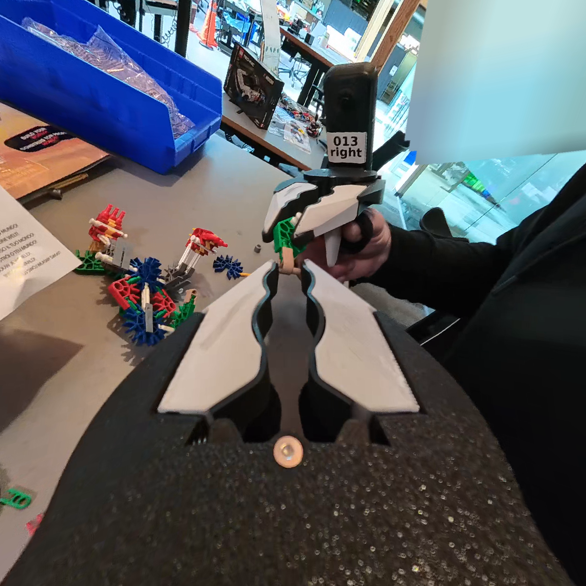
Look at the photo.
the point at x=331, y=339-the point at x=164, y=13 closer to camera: point at x=331, y=339
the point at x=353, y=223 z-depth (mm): 205
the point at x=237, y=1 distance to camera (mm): 4130
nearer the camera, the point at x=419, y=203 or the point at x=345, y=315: point at x=345, y=315
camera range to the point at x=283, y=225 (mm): 161
